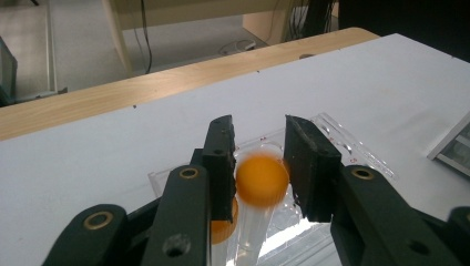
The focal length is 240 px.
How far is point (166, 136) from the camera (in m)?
0.28
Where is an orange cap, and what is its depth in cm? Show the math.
Position in the image: (262, 172)
Endpoints: (262, 153), (262, 206)
Span in the image = 206 − 153 = 53 px
True span ≈ 1.9 cm
Depth = focal length × true span ÷ span in the image = 240 × 1.9 ÷ 53 = 8.6 cm
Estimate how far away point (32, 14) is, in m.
2.35
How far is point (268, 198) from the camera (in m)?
0.08
